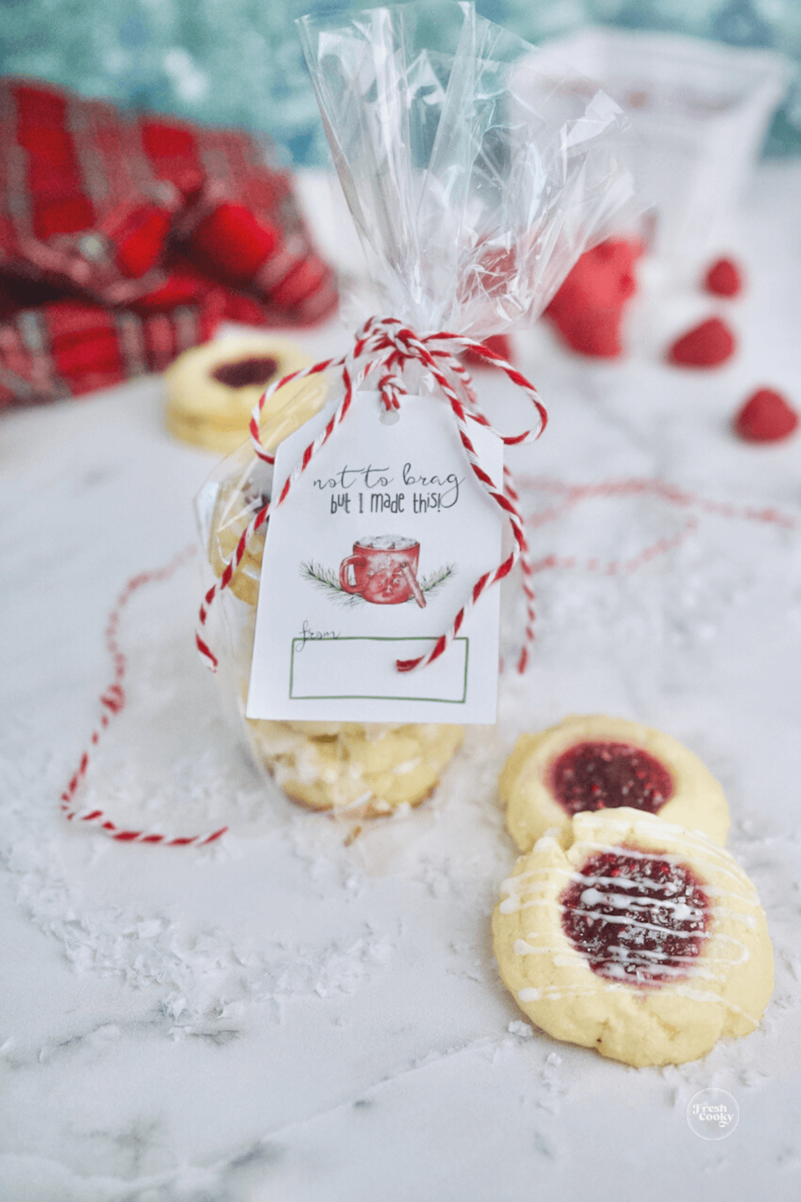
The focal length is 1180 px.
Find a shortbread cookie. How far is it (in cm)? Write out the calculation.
Position in the image: (634, 940)
Opposite edges: (502, 887), (771, 991)
Size in the image = √((771 − 502)² + (991 − 887)²) = 288 px
True size ≈ 6.4 cm
Distance from the camera = focal length × true size / size in the image = 1180 × 6.4 / 288 = 26.2 cm
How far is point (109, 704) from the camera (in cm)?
34.6
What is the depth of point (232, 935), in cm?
28.8
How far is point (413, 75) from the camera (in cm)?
29.1
